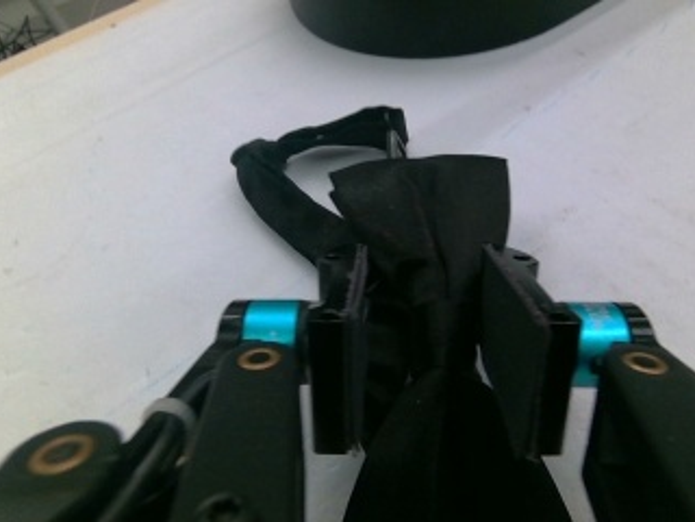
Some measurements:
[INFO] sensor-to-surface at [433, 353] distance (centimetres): 8.7
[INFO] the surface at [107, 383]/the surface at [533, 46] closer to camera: surface at [107, 383]
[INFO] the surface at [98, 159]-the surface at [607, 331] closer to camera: surface at [607, 331]
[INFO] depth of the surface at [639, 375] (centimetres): 6.1
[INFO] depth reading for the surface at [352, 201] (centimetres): 10.2
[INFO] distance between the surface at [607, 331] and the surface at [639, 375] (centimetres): 1.1
